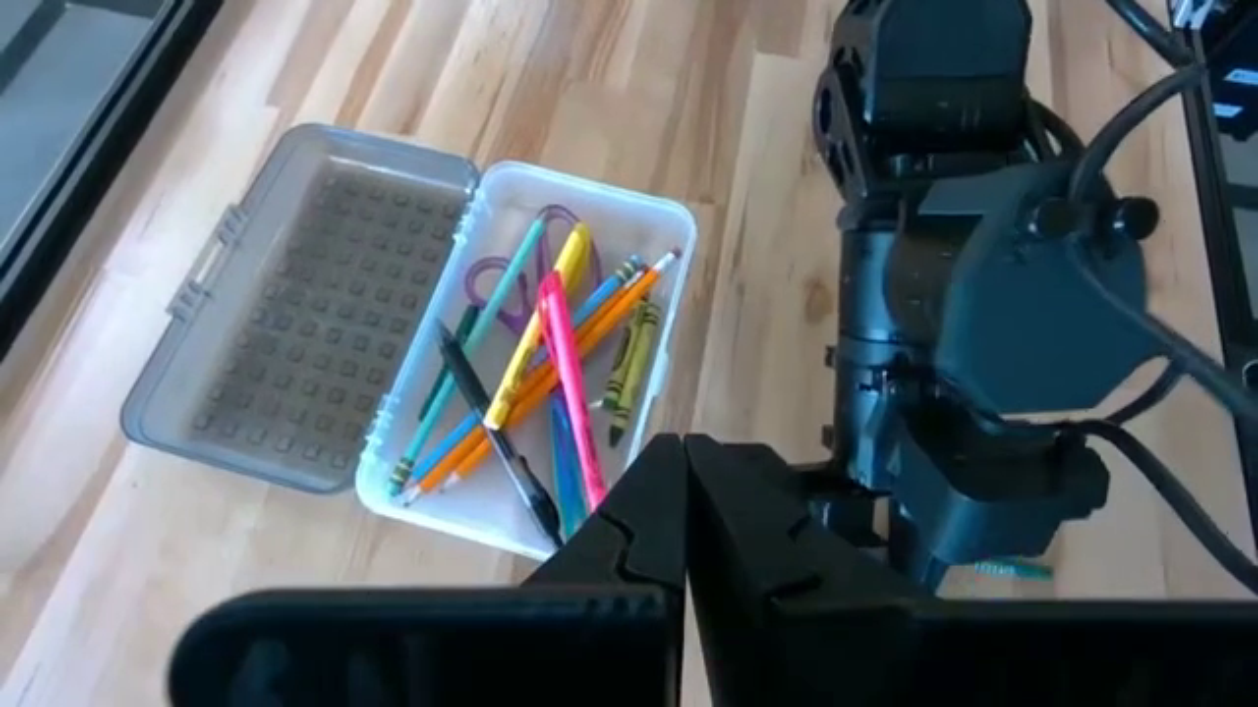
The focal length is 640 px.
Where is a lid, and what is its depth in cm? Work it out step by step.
Pixel: (307, 287)
Edges: (226, 467), (377, 137)
Apparent span = √((377 - 226)² + (467 - 137)²) = 363 px
True span ≈ 23.3 cm
Distance = focal length × true span / apparent span = 640 × 23.3 / 363 = 41.1 cm
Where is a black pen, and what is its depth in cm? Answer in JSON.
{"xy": [539, 501], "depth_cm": 33.8}
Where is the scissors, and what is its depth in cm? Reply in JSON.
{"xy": [492, 264], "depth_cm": 39.3}
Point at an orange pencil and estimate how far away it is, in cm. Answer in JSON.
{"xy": [468, 452], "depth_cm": 34.7}
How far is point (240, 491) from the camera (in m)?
0.350
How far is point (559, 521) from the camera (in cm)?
33.9
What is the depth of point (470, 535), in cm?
33.8
